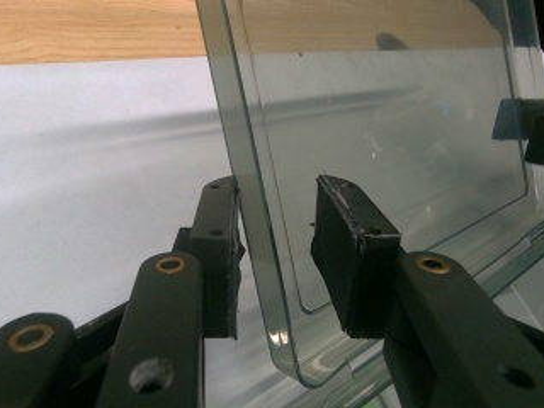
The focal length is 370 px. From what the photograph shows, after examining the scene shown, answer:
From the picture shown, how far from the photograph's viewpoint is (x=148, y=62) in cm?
16.6

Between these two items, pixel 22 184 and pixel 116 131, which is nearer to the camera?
pixel 22 184

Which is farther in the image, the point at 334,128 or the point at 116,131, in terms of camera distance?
the point at 334,128

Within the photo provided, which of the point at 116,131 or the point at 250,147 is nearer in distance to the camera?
the point at 250,147

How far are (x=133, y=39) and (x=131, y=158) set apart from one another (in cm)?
9.4

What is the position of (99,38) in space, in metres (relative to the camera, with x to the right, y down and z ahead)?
(-0.090, -0.087, 0.184)

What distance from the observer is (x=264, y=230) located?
0.106m

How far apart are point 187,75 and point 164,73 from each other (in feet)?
0.039

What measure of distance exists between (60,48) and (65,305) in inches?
5.15

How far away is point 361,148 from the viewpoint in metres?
0.171

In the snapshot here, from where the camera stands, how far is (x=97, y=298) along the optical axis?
0.113 metres

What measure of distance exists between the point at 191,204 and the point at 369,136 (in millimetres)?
89

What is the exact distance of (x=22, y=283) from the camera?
10.4cm

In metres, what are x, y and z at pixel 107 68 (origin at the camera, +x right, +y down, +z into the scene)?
(-0.071, -0.059, 0.153)

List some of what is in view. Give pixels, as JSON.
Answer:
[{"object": "lid", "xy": [390, 128]}]

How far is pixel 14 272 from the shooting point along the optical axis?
0.342 ft

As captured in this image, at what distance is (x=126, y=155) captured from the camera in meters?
0.140

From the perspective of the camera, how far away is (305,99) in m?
0.155
